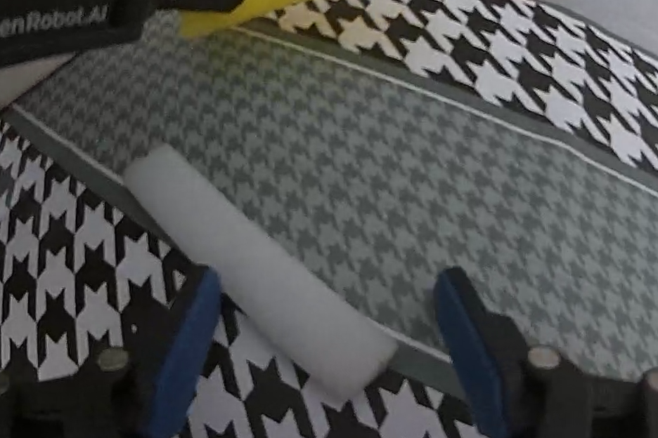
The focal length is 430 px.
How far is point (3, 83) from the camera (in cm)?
17.0
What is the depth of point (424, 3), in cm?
23.3
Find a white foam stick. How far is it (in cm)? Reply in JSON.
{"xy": [339, 346], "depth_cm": 10.7}
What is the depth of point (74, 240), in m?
0.13
